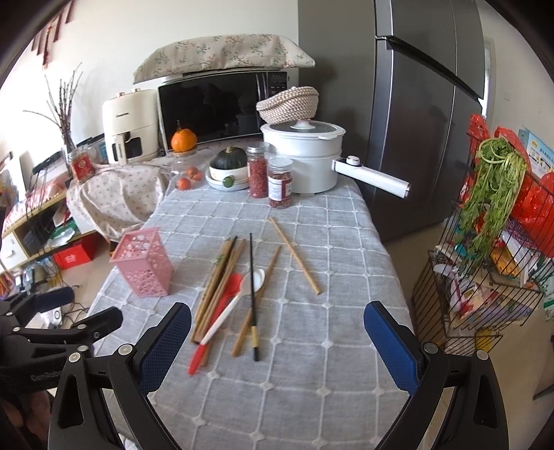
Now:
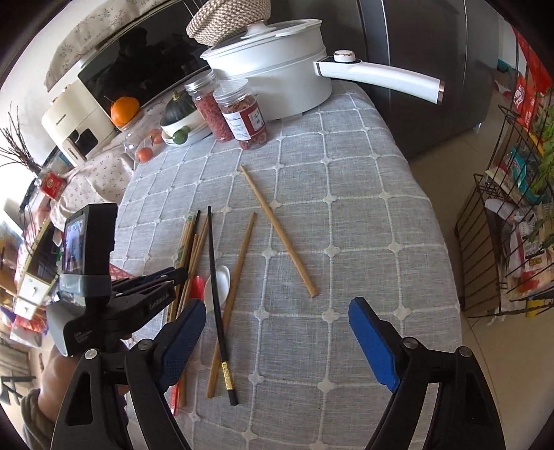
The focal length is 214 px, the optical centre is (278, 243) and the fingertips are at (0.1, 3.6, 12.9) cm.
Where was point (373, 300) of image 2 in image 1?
[352, 299]
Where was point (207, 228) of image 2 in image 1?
[244, 248]
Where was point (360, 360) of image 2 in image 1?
[347, 330]
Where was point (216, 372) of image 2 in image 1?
[243, 336]
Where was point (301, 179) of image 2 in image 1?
[311, 233]
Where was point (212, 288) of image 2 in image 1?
[251, 280]
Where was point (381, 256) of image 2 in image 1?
[358, 278]
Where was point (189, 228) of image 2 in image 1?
[228, 245]
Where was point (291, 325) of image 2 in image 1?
[303, 308]
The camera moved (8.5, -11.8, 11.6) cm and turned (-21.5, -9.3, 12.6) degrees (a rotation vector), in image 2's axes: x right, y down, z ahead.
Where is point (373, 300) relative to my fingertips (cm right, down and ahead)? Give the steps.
Same point in image 1: (352, 299)
Lens distortion: significant, but it mostly cancels in the depth
With the camera's turn undone = (352, 299) rotated by (21.5, 9.3, -12.6) degrees = (395, 196)
Parallax in y = 196 - 300 = -104 px
Pixels from centre = 196 - 243 = -47 px
Depth = (focal length * move down - pixels from centre * move ahead) / parallax = (214 * (-11.8) - (-47) * 11.6) / (-104) = (-2525.2 - (-545.2)) / (-104) = -1980 / (-104) = 19.0 cm
Right of the camera ~ 9.3 cm
Down from the camera ~ 5.6 cm
Offset = (right, down, depth) - fingertips = (9.3, 5.6, 19.0) - (0.1, 3.6, 12.9) = (9.2, 2.0, 6.1) cm
If I closed now, would that point be between the fingertips? no
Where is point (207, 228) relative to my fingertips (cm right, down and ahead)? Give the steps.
Same point in image 1: (244, 248)
Lens distortion: small
With the camera's turn undone = (244, 248) rotated by (21.5, 9.3, -12.6) degrees = (271, 169)
Parallax in x = 271 - 207 = 64 px
Pixels from centre = 271 - 278 = -7 px
Depth = (focal length * move right - pixels from centre * move ahead) / parallax = (214 * 8.5 - (-7) * 11.6) / 64 = (1819 - (-81.2)) / 64 = 1900.2 / 64 = 29.7 cm
Right of the camera ~ -10.3 cm
Down from the camera ~ -2.1 cm
Offset = (right, down, depth) - fingertips = (-10.3, -2.1, 29.7) - (0.1, 3.6, 12.9) = (-10.4, -5.7, 16.8) cm
If I closed now, would that point be between the fingertips? no
